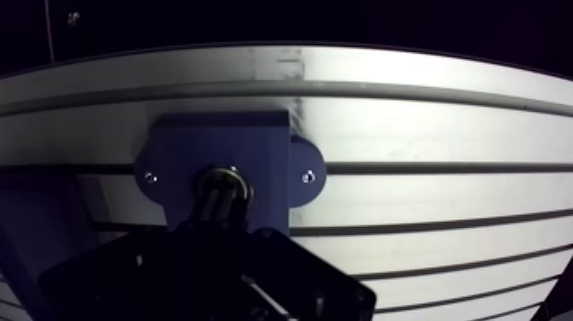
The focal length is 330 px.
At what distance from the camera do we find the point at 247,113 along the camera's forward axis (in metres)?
0.18

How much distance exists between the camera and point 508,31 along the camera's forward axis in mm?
159

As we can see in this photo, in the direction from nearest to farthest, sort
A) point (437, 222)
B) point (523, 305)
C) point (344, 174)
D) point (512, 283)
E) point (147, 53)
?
point (147, 53) → point (344, 174) → point (437, 222) → point (512, 283) → point (523, 305)

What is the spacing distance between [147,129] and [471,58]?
0.20 meters

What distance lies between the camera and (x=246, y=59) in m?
0.17

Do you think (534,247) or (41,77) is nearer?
(41,77)

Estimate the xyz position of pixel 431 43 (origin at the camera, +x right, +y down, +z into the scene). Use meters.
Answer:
(0.086, -0.073, 0.166)

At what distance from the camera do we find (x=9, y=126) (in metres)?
0.18

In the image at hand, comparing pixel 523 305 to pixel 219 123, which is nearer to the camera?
pixel 219 123

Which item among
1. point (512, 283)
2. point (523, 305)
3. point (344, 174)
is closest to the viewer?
point (344, 174)

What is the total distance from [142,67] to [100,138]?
0.06 meters

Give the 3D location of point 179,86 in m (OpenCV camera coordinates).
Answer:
(-0.060, -0.048, 0.180)

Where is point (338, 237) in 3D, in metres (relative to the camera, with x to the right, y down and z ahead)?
(0.039, 0.049, 0.228)

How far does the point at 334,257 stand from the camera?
0.779 ft

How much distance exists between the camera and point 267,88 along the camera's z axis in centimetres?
18.0

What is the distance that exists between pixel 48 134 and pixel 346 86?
0.20 m

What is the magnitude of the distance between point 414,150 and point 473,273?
0.16m

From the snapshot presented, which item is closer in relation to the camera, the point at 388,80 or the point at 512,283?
the point at 388,80

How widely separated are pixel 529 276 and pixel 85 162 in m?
0.43

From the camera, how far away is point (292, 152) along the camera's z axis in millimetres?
181

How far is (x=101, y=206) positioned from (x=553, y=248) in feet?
1.42

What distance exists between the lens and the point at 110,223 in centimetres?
22.7

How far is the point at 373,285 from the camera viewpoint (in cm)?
25.5
